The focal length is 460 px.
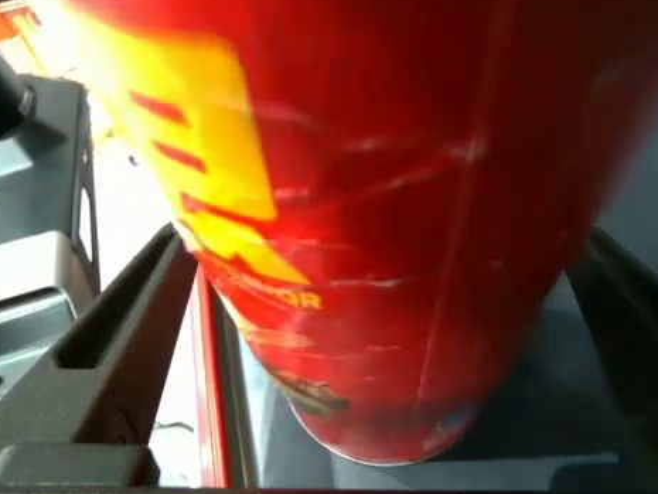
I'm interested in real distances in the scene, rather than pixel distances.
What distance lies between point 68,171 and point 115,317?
0.36m

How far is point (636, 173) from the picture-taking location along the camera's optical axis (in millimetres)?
197

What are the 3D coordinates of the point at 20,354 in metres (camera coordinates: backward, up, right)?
(-0.349, -0.079, -0.226)

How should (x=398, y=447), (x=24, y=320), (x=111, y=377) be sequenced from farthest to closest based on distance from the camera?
(x=24, y=320)
(x=398, y=447)
(x=111, y=377)

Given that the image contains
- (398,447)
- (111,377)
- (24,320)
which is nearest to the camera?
(111,377)

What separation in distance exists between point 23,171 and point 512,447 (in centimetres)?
42.1

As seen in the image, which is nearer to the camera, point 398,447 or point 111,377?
point 111,377

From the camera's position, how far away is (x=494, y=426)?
5.95 inches

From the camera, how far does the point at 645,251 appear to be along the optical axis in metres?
0.18

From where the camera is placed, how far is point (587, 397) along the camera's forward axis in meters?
0.15

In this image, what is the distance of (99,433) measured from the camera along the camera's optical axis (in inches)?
2.91

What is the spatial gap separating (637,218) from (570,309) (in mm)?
53

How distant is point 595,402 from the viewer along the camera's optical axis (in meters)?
0.15

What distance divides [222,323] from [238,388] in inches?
1.07

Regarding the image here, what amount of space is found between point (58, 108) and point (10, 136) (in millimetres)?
51

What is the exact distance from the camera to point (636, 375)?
0.09 meters

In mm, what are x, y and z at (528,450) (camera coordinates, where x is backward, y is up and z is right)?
(-146, -66, 65)

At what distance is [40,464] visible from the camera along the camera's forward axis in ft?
0.21

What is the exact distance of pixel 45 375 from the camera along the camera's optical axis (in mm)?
76

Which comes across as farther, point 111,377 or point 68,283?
point 68,283

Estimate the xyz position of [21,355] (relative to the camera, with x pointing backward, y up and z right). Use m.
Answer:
(-0.348, -0.080, -0.225)
